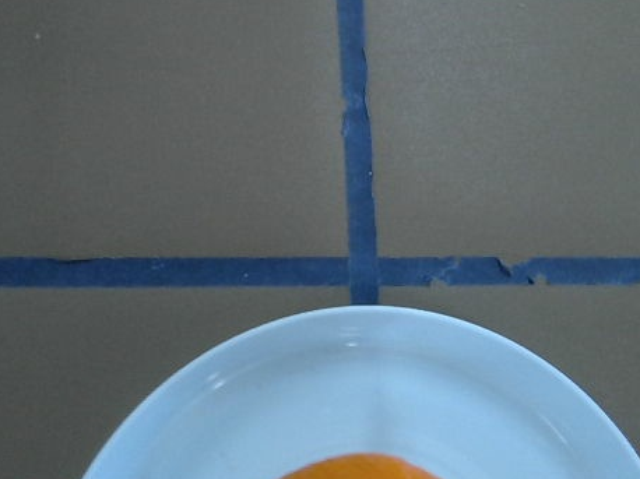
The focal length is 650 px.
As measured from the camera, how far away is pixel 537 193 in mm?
226

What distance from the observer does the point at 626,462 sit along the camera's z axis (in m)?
0.20

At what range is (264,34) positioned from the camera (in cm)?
22.9

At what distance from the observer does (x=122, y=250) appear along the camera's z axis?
0.679ft

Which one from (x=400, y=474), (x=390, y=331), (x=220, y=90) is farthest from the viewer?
(x=220, y=90)

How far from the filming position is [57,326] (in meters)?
0.20

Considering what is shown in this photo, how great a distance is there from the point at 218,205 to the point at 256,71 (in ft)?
0.16

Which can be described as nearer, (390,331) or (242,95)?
(390,331)

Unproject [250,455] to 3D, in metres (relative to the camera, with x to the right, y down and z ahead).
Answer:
(-0.021, 0.066, 0.196)

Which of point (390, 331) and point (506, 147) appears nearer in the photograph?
point (390, 331)

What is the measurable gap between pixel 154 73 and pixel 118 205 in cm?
4.8

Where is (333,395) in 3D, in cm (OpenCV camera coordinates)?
(0.4, 4.9, 20.0)

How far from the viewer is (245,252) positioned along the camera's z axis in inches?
8.39

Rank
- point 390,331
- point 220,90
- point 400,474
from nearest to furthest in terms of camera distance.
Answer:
point 400,474 → point 390,331 → point 220,90

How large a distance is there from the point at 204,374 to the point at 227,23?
0.12m

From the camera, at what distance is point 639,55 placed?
0.791 ft

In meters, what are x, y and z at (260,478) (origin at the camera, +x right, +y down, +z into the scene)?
(-0.018, 0.073, 0.195)

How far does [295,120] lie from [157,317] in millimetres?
81

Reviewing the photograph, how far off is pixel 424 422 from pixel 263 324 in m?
0.06

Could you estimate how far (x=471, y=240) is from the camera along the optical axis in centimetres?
22.0

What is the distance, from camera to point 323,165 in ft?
0.73

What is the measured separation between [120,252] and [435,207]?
0.346ft
